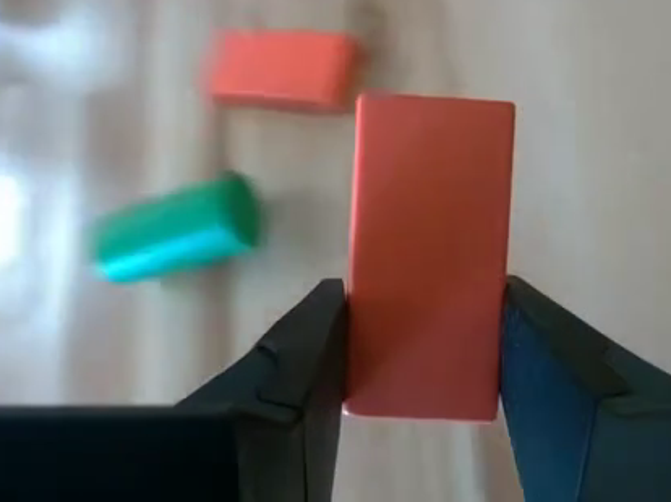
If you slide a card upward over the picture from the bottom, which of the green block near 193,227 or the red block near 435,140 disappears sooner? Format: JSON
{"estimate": "the green block"}
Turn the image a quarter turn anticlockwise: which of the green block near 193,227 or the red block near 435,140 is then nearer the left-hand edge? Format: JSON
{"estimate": "the red block"}
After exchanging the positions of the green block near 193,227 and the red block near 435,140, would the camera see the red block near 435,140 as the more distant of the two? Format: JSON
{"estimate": "yes"}
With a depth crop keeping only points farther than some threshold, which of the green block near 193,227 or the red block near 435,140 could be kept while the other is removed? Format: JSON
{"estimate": "the green block"}
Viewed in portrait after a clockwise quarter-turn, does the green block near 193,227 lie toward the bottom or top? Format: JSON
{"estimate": "top"}
